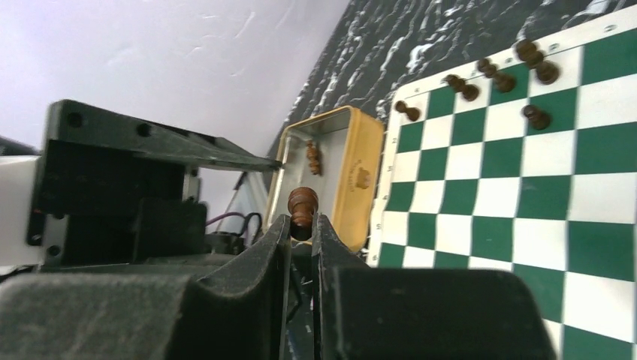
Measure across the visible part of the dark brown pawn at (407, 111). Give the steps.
Physical span ≈ 3.3 cm
Endpoints: (395, 105), (419, 117)
Span in pixels = √((419 − 395)² + (117 − 105)²) = 27 px
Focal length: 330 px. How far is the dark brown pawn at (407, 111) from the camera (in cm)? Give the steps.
Depth = focal length × physical span / span in pixels = 330 × 3.3 / 27 = 40.3 cm
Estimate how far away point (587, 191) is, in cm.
23.6
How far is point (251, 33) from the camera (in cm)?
62.3
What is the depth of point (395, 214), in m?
0.38
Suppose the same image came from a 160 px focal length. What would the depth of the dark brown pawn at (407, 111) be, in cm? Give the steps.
Depth = focal length × physical span / span in pixels = 160 × 3.3 / 27 = 19.6 cm
